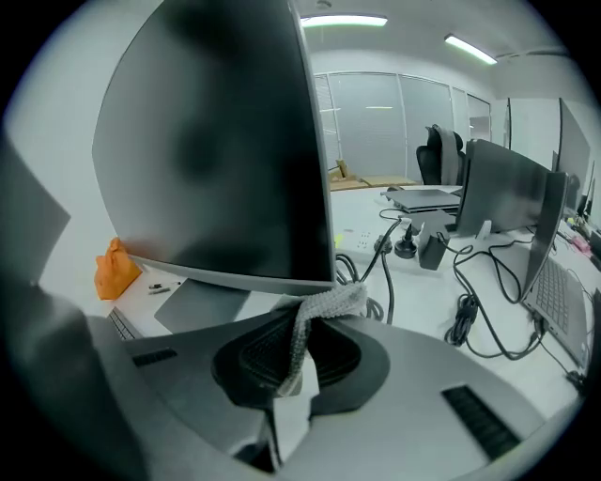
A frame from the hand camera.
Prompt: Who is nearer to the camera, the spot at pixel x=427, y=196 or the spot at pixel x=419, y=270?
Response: spot at pixel x=419, y=270

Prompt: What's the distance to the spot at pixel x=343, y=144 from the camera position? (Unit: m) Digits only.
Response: 2.069

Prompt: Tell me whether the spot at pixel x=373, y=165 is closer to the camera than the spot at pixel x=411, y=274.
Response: no

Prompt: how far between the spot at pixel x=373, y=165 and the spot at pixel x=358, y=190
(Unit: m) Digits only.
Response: 1.897

